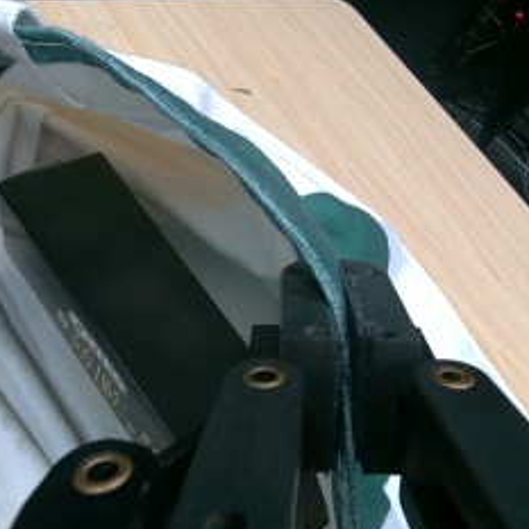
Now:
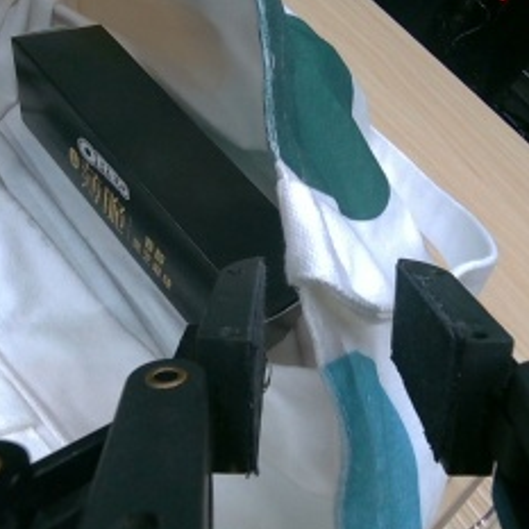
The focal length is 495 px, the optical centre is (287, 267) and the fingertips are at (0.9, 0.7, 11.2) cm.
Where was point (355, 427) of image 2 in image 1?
out of view
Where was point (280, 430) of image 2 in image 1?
out of view
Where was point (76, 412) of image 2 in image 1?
out of view
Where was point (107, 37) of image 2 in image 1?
[105, 167]
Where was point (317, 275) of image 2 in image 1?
out of view
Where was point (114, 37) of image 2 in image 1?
[112, 165]
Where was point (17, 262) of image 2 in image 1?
out of view
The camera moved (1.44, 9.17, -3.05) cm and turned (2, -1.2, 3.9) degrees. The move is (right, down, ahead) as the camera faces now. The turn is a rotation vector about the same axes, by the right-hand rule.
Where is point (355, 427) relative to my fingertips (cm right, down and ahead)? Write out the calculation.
Match in image 1: out of view, so can't triangulate
Depth by eye ~ 12.3 cm
Right of the camera = (x - centre x) * depth / focal length = (355 - 287) * 12.3 / 495 = 1.7 cm
Down from the camera = (y - centre y) * depth / focal length = (427 - 267) * 12.3 / 495 = 4.0 cm
Offset = (right, down, depth) - fingertips = (1.7, 4.0, 12.3) - (0.9, 0.7, 11.2) = (0.8, 3.3, 1.1) cm
Is that point where the fingertips would close? no
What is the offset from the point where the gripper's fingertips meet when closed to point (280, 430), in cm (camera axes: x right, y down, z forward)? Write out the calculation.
Match in image 1: out of view, so can't triangulate
Depth by eye ~ 21.4 cm
Right of the camera = (x - centre x) * depth / focal length = (280 - 287) * 21.4 / 495 = -0.3 cm
Down from the camera = (y - centre y) * depth / focal length = (430 - 267) * 21.4 / 495 = 7.0 cm
Offset = (right, down, depth) - fingertips = (-0.3, 7.0, 21.4) - (0.9, 0.7, 11.2) = (-1.2, 6.3, 10.2) cm
Is that point where the fingertips would close? no
